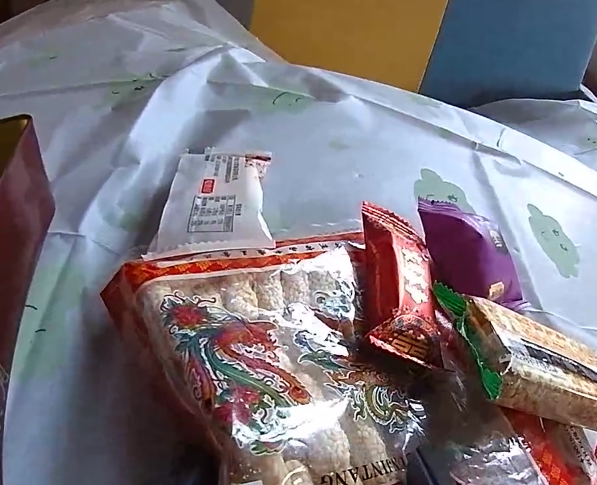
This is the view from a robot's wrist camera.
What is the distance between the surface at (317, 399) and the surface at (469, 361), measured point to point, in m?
0.060 metres.
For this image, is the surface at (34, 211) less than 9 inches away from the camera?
Yep.
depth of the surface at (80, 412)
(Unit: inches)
4.7 inches.
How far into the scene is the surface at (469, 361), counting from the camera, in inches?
5.2 inches.
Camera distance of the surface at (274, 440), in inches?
3.7 inches.
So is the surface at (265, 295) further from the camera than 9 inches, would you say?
Nope.
